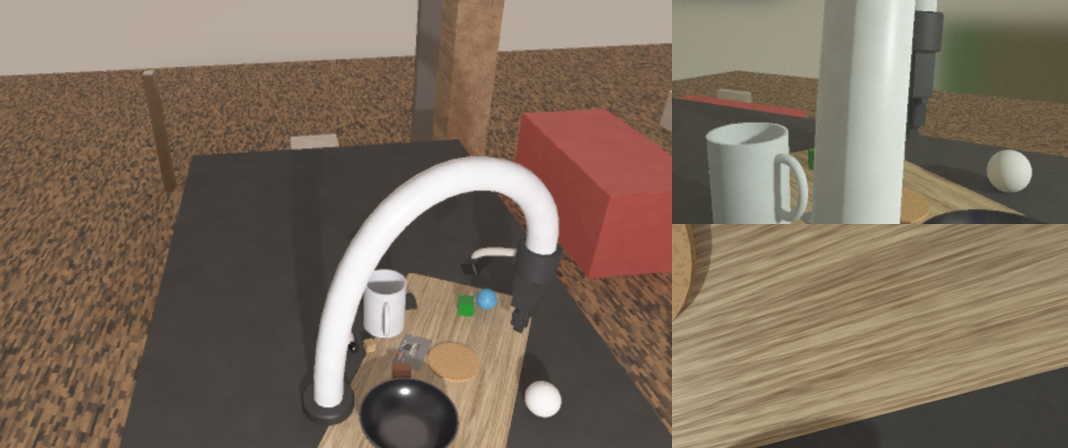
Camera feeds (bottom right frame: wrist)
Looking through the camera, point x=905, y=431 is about 7 inches away.
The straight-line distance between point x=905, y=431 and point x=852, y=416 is 1 inch.
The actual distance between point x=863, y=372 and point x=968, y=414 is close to 2 inches.
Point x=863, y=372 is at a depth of 6 inches.
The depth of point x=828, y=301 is 6 inches.
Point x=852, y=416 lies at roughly 7 inches from the camera.
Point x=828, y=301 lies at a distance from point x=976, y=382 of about 3 inches.
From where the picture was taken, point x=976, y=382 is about 6 inches away.
